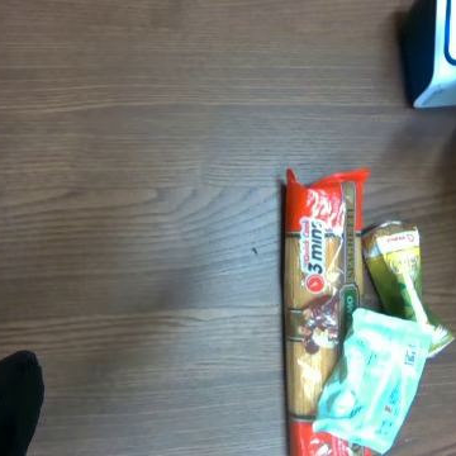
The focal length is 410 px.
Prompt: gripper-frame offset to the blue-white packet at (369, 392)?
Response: Right by 111 millimetres, down by 234 millimetres, forward by 207 millimetres

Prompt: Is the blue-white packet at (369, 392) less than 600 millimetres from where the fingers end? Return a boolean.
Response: True

